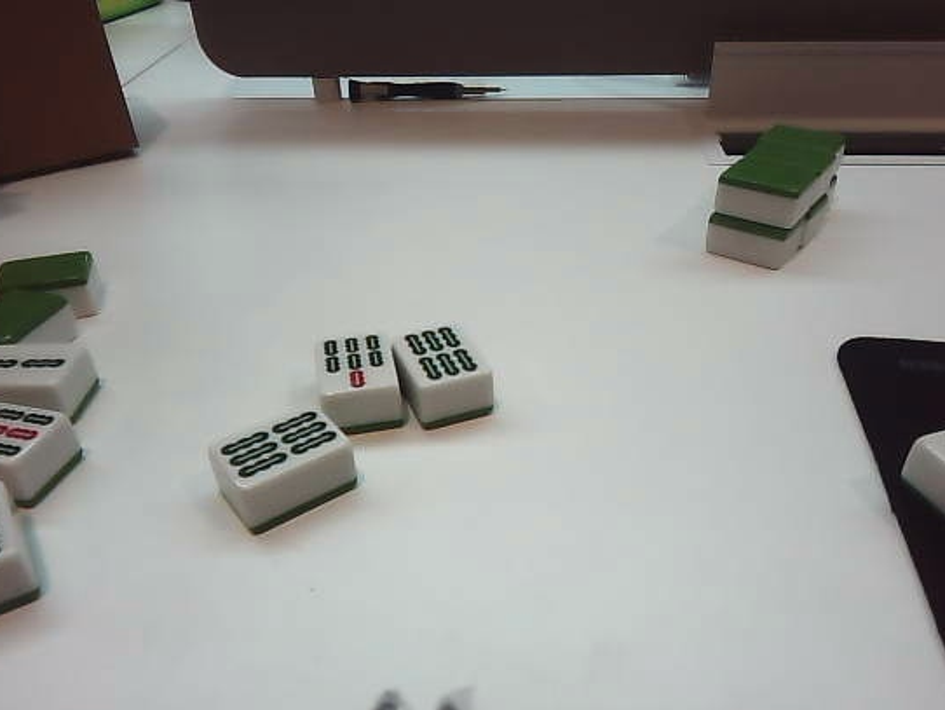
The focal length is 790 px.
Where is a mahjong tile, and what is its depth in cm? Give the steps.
Position in the image: (290, 463)
Endpoints: (224, 493), (344, 437)
Span in pixels = √((344 − 224)² + (493 − 437)²) = 132 px
Real span ≈ 4.7 cm
Distance = focal length × real span ÷ span in pixels = 790 × 4.7 ÷ 132 = 28.1 cm
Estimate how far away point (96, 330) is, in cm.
41.5
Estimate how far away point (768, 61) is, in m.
0.623
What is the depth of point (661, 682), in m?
0.234
